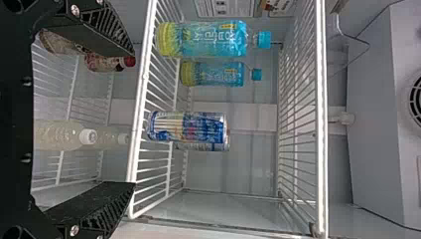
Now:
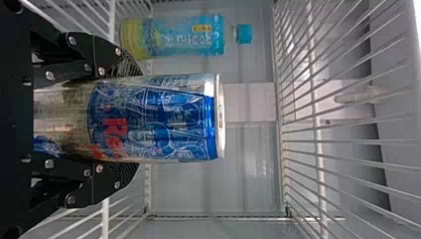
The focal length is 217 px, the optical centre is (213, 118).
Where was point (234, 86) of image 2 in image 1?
[249, 105]
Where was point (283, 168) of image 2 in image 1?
[279, 164]
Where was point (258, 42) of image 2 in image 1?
[268, 77]
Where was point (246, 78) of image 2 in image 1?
[258, 100]
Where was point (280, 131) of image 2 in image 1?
[278, 139]
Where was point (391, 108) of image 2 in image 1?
[355, 128]
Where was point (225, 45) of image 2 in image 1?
[244, 81]
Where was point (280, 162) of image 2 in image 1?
[277, 160]
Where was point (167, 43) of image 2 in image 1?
[208, 78]
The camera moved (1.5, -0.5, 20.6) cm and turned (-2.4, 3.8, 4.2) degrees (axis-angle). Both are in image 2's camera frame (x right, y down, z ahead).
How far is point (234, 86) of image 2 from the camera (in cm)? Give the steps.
Match in image 1: (249, 105)
Lens distortion: small
Corrected for the turn = (249, 105) rotated by (2.4, -3.8, -4.2) degrees = (233, 94)
Parallax in y = 94 - 86 = 8 px, too small to triangulate
Estimated depth ≈ 46.5 cm
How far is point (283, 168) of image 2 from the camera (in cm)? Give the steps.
Match in image 1: (279, 164)
Lens distortion: small
Corrected for the turn = (279, 164) rotated by (2.4, -3.8, -4.2) degrees = (266, 150)
Parallax in y = 150 - 168 = -18 px
Pixels from centre = 150 - 118 = 32 px
Depth = (focal length * move down - pixels from centre * move ahead) / parallax = (217 * (-0.5) - 32 * 20.6) / (-18) = (-108.5 - 659.2) / (-18) = -767.7 / (-18) = 42.7 cm
